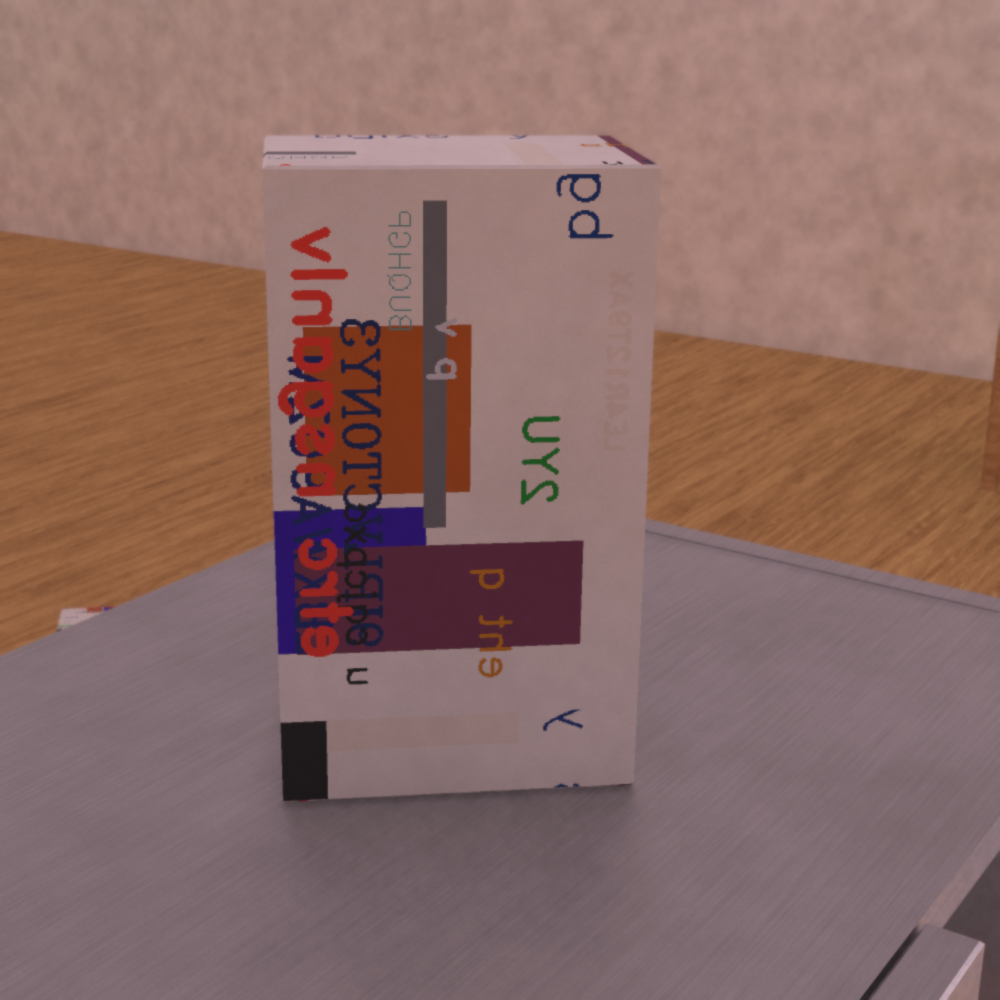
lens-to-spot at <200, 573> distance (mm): 577
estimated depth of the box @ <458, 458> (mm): 401
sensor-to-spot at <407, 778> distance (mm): 427
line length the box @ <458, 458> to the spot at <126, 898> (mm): 129
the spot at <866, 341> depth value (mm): 3515
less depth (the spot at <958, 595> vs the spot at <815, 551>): spot at <958, 595>
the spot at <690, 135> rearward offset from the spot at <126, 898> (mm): 3229
